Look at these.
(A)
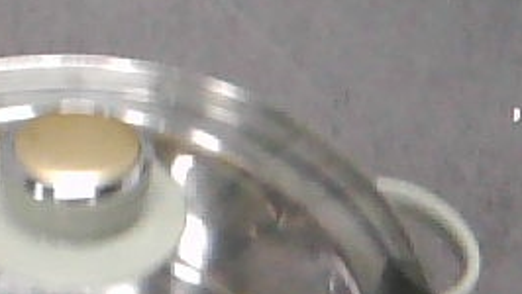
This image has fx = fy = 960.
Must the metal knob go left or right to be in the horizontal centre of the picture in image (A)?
Right
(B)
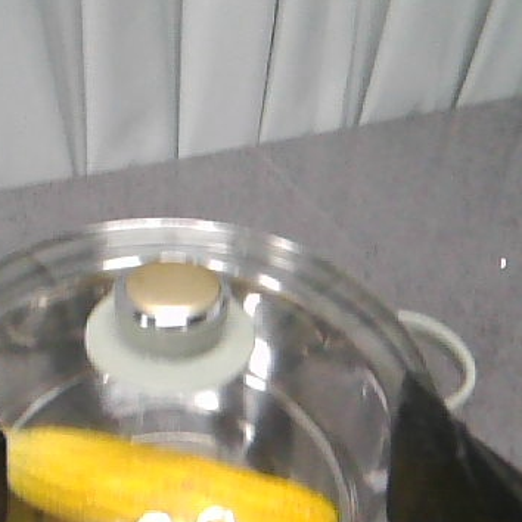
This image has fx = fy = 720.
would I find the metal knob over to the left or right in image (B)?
Left
